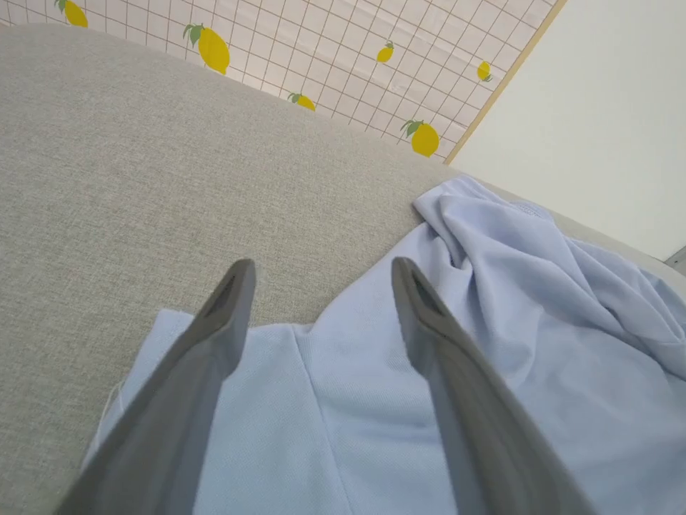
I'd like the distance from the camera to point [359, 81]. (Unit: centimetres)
Approx. 86.9 centimetres.
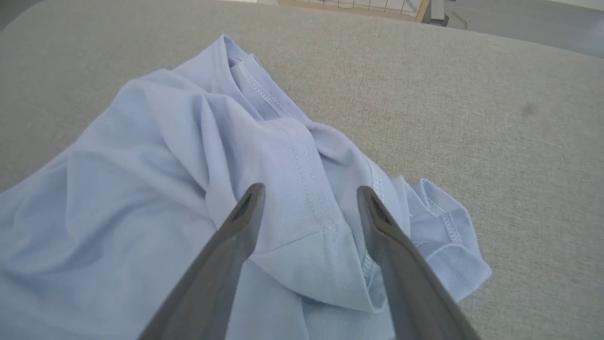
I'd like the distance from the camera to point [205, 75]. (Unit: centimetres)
Approx. 21.8 centimetres.
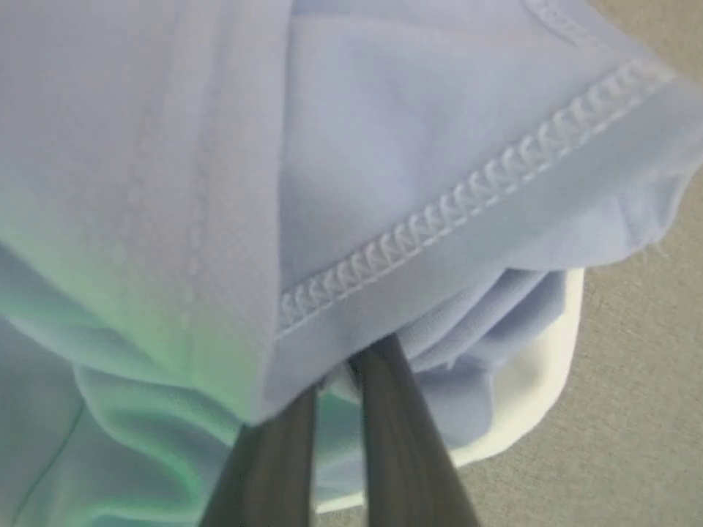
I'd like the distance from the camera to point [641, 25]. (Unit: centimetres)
Approx. 14.5 centimetres.
